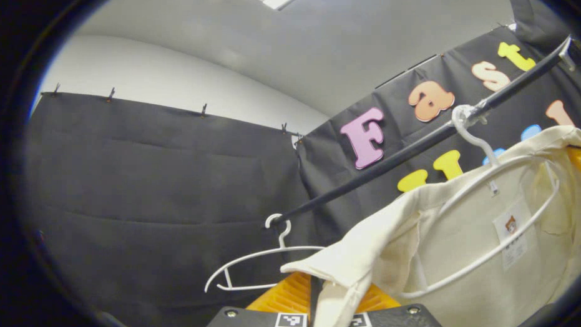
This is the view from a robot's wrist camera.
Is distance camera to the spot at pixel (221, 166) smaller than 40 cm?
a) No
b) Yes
a
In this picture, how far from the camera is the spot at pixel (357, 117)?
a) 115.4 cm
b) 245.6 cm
a
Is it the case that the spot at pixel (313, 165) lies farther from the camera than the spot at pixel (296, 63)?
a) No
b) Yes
a
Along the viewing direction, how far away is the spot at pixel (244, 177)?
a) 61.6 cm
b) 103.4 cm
b
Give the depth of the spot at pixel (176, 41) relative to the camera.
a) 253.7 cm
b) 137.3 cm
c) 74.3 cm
b
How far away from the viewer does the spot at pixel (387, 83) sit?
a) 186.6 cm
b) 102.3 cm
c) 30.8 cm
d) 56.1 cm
b
